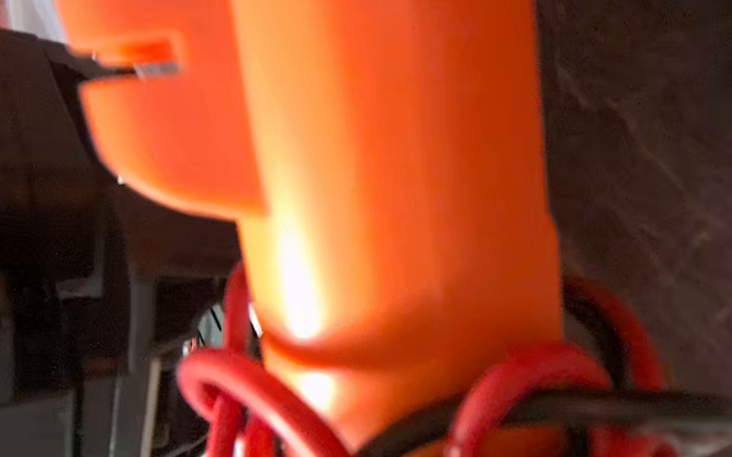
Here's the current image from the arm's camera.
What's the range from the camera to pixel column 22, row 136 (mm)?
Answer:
Estimated at 115mm.
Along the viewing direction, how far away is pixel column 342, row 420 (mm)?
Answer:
It's about 59mm away.
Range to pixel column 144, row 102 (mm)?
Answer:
It's 62mm away.
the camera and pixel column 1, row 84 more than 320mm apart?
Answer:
no
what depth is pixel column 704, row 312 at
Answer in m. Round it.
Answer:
Around 0.09m.
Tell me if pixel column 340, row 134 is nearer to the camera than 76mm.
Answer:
yes
